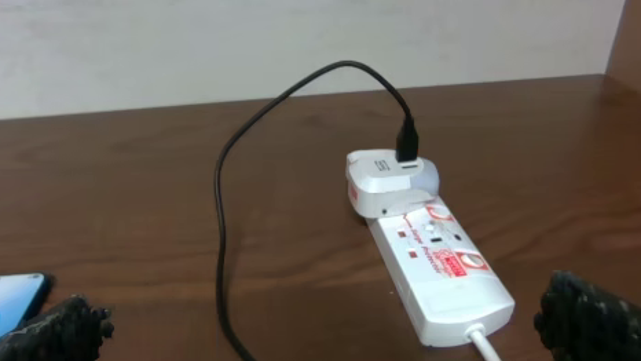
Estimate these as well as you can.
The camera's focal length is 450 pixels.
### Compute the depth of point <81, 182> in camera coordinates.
I'd say 17.1 in.

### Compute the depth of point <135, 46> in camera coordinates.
I'd say 21.3 in.

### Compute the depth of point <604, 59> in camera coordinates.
I'd say 26.2 in.

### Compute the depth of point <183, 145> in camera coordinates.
I'd say 19.6 in.

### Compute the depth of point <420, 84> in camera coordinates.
I'd say 25.1 in.

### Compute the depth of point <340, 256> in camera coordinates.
I'd say 13.7 in.

